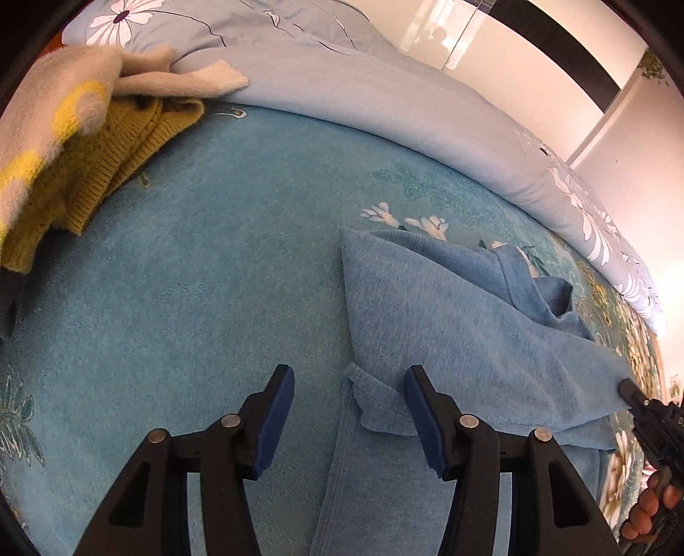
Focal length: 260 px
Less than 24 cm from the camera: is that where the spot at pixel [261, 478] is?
yes

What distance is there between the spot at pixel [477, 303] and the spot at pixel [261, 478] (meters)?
about 0.171 m

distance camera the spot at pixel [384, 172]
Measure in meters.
about 0.257 m

